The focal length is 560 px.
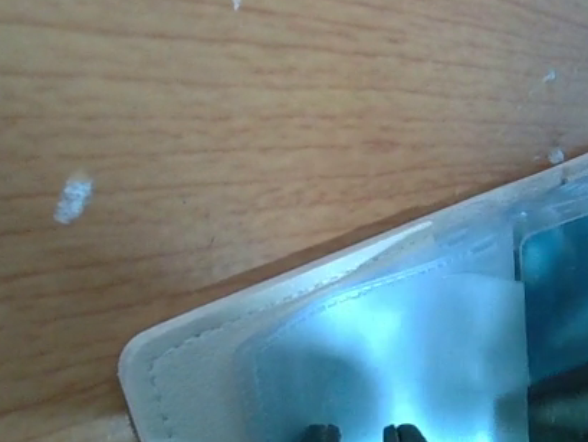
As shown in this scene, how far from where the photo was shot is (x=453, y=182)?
0.109m

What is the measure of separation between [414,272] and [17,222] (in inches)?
2.55

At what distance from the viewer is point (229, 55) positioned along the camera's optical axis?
80 millimetres

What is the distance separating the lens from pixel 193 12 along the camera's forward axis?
3.02 inches

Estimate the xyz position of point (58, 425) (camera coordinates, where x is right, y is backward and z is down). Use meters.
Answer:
(-0.031, -0.075, 0.027)

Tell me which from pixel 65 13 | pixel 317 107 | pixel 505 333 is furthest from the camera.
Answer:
pixel 505 333

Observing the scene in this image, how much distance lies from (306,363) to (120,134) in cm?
4.6

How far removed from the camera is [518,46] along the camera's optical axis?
0.371 ft

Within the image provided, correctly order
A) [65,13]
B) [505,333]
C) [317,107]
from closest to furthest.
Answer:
[65,13]
[317,107]
[505,333]

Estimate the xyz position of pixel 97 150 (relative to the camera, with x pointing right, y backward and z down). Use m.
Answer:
(-0.024, -0.073, -0.009)

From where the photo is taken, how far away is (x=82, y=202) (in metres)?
0.073

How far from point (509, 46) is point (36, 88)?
87 mm

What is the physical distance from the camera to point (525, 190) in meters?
0.117

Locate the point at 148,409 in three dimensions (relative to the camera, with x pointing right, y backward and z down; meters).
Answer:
(-0.020, -0.080, 0.026)

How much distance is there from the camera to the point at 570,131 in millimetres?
128

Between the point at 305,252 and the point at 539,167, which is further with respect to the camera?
the point at 539,167

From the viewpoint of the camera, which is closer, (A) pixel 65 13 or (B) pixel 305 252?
(A) pixel 65 13

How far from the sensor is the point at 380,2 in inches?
3.65

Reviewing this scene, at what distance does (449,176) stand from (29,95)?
7.2cm

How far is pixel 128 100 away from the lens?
0.074 m

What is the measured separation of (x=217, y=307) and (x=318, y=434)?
25mm

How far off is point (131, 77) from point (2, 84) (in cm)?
1.4
